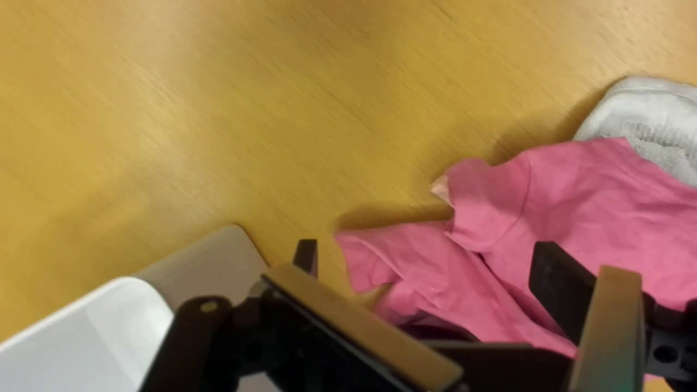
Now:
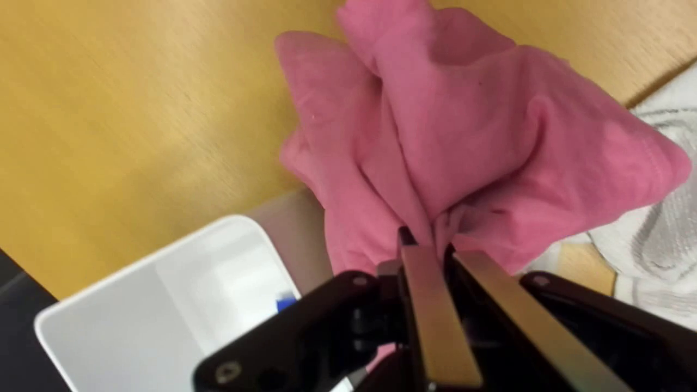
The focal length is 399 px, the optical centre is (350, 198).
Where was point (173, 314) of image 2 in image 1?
[104, 356]
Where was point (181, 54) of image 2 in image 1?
[88, 86]
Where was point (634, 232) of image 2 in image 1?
hidden
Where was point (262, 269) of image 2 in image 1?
hidden
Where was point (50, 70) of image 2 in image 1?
out of view
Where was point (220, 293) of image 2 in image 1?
[153, 331]
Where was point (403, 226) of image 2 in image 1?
moved
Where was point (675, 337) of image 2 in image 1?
on the gripper
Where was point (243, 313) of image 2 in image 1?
hidden
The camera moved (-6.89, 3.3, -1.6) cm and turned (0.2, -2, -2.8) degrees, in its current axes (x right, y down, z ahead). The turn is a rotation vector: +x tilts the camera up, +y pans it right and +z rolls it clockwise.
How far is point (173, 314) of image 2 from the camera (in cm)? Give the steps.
Match in image 1: (104, 356)
Lens distortion: small
Corrected for the turn = (104, 356) rotated by (-0.2, 2, 2.8) degrees = (115, 343)
Disparity in x = 115 - 173 = -58 px
Pixels from centre = 115 - 350 = -235 px
Depth = (focal length · move right - pixels from centre · move ahead) / disparity = (399 · (-6.89) - (-235) · (-1.6)) / (-58) = (-2749.11 - 376) / (-58) = -3125.11 / (-58) = 53.9 cm
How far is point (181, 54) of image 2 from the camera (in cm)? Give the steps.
Match in image 1: (88, 86)
Lens distortion: small
Corrected for the turn = (88, 86) rotated by (-0.2, 2, 2.8) degrees = (113, 78)
Disparity in x = 113 - 181 = -68 px
Pixels from centre = 113 - 350 = -237 px
Depth = (focal length · move right - pixels from centre · move ahead) / disparity = (399 · (-6.89) - (-237) · (-1.6)) / (-68) = (-2749.11 - 379.2) / (-68) = -3128.31 / (-68) = 46.0 cm
